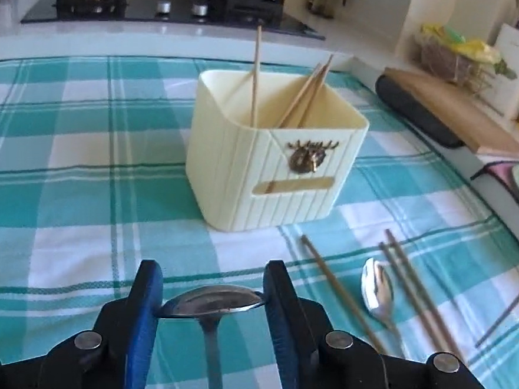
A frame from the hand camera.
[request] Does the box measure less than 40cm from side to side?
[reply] Yes
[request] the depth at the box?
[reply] 31.9cm
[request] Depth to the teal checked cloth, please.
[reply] 34.1cm
